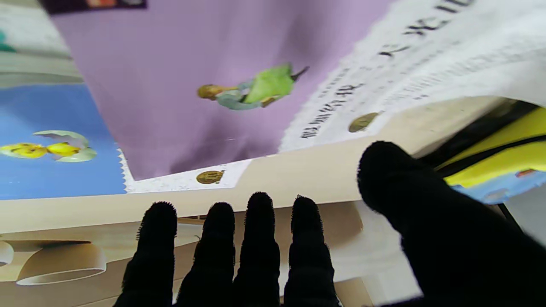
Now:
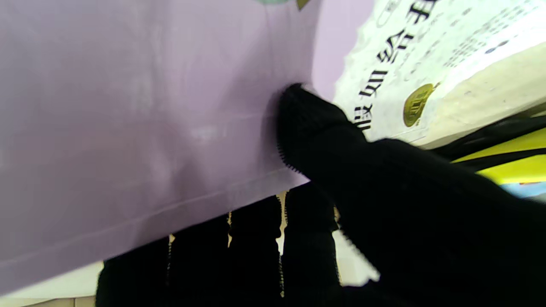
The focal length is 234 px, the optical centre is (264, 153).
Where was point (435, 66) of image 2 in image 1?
[393, 99]
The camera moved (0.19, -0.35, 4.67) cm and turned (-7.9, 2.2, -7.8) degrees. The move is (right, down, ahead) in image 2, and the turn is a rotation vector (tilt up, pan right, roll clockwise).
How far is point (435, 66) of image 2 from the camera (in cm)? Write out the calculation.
In image 1: (393, 99)
Lens distortion: small
With the camera's turn undone = (393, 99) rotated by (7.9, -2.2, 7.8) degrees = (394, 83)
Disparity in x = 394 − 435 = -41 px
Pixels from centre = 394 − 264 = 130 px
Depth = (focal length × move right − pixels from centre × move ahead) / disparity = (234 × 0.19 − 130 × 4.67) / (-41) = (44.46 − 607.1) / (-41) = -562.64 / (-41) = 13.7 cm
